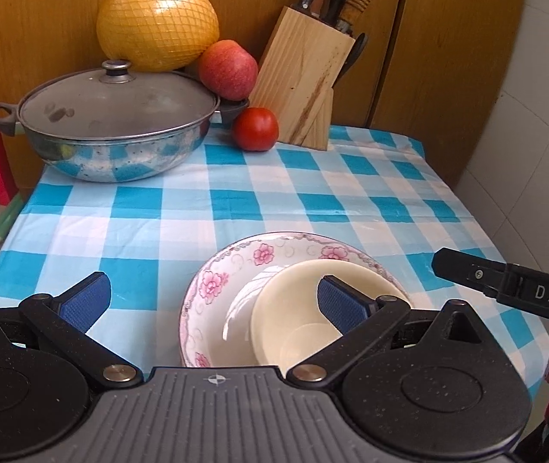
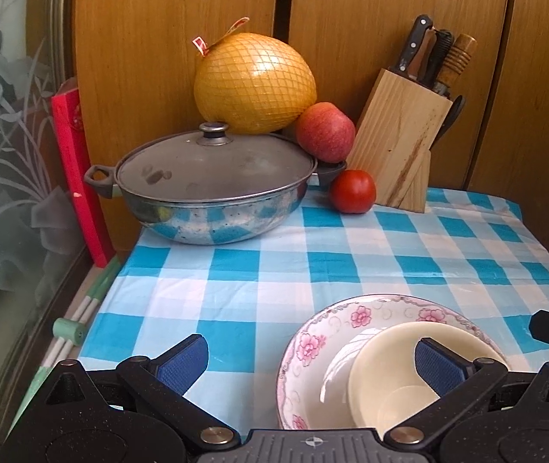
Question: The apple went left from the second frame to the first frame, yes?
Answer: yes

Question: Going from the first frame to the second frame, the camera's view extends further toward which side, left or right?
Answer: left

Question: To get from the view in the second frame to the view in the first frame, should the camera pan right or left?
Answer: right

